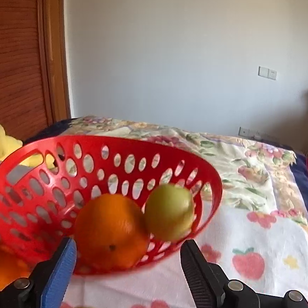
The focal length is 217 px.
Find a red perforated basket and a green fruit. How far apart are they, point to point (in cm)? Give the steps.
Red perforated basket: pixel (28, 199), depth: about 25.1 cm
Green fruit: pixel (169, 211), depth: about 18.6 cm
Gap across the image: about 16.1 cm
Depth gap = 25.1 - 18.6 = 6.5 cm
Distance = sqrt(gap across the image^2 + depth gap^2) = sqrt(16.1^2 + 6.5^2) = 17.4 cm
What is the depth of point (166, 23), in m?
1.447
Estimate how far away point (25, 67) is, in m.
0.918
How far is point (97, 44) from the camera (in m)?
1.750
